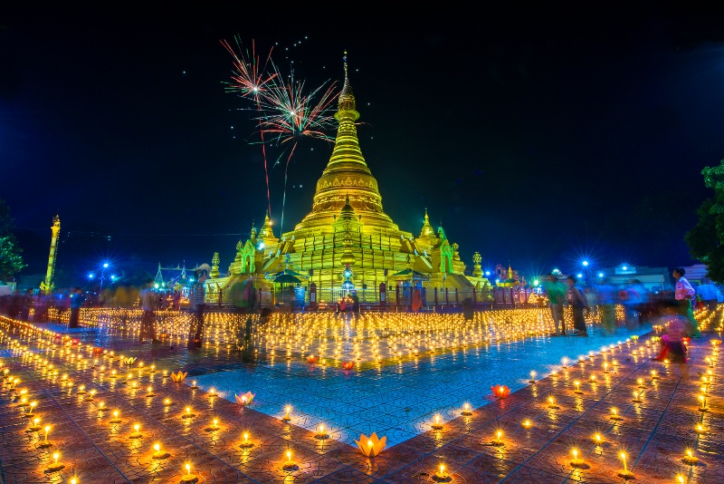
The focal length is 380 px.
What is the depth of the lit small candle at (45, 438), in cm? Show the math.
Edge pixels: (45, 425), (45, 447)
Physical size ~ 20.9 cm
Size in pixels = 447 - 425 = 22 px
Distance from the camera = focal length * physical size / size in pixels = 380 * 20.9 / 22 = 361.0 cm
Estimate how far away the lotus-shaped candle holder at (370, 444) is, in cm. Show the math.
Edge pixels: (354, 441), (386, 441)
Physical size ~ 27.3 cm
Size in pixels = 386 - 354 = 32 px
Distance from the camera = focal length * physical size / size in pixels = 380 * 27.3 / 32 = 324.2 cm
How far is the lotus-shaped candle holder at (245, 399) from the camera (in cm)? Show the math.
Edge pixels: (235, 396), (255, 396)
Physical size ~ 25.9 cm
Size in pixels = 255 - 235 = 20 px
Distance from the camera = focal length * physical size / size in pixels = 380 * 25.9 / 20 = 492.1 cm
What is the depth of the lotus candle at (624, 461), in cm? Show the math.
Edge pixels: (620, 451), (628, 479)
Physical size ~ 22.1 cm
Size in pixels = sqrt((628 - 620)**2 + (479 - 451)**2) = 29 px
Distance from the camera = focal length * physical size / size in pixels = 380 * 22.1 / 29 = 289.6 cm
